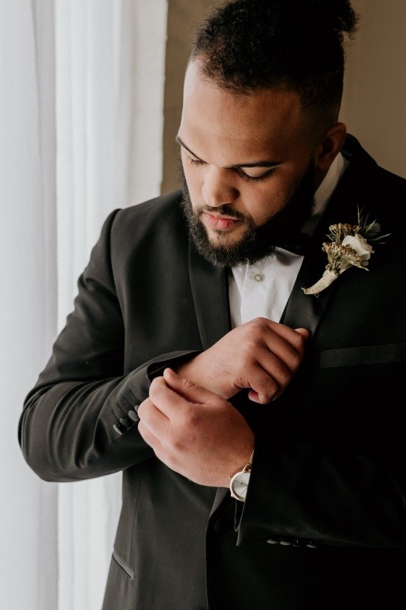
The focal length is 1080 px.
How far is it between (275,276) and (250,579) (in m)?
0.37

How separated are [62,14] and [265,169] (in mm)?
867

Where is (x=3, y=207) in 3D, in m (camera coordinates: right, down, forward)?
(-0.30, -0.14, 1.67)

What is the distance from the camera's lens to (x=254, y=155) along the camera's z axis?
1.18m

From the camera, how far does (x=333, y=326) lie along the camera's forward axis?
4.10 ft

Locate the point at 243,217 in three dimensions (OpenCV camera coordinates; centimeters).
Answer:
(5, -10, 121)

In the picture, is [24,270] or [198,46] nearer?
[198,46]

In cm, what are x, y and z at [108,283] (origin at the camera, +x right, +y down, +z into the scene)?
(-12, -3, 141)

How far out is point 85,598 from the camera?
6.81 ft

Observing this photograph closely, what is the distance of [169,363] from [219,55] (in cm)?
34

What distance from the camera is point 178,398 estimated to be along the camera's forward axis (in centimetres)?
114

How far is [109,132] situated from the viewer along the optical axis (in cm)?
210

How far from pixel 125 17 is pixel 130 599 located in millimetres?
1233

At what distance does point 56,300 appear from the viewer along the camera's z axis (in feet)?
6.03

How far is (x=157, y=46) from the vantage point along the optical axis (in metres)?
2.23

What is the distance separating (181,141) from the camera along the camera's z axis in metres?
1.23

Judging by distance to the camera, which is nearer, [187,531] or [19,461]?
[187,531]

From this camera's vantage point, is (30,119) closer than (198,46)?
No

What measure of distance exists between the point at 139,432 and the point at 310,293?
0.25 m

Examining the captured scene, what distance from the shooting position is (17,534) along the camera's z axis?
5.62ft

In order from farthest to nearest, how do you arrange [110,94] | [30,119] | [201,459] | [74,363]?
[110,94] > [30,119] > [74,363] > [201,459]

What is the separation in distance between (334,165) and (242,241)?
20 cm

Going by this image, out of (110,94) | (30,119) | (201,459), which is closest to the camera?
(201,459)
